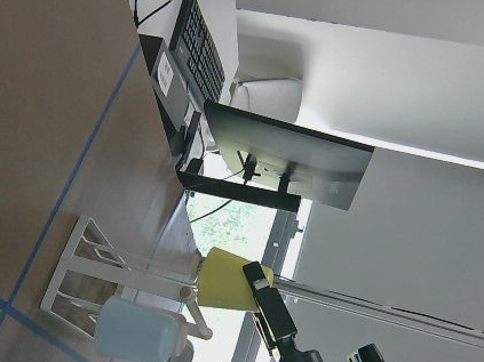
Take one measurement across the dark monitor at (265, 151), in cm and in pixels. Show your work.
Real span ≈ 31.3 cm
Edges: (213, 137), (361, 178)
Apparent span = √((361 − 213)² + (178 − 137)²) = 154 px
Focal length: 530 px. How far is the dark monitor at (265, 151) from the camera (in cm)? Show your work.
Depth = focal length × real span / apparent span = 530 × 31.3 / 154 = 107.7 cm
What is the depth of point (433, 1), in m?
2.097
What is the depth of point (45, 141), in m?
0.571
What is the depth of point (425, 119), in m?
2.509
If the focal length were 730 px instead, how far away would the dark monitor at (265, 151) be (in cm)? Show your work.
Depth = focal length × real span / apparent span = 730 × 31.3 / 154 = 148.4 cm
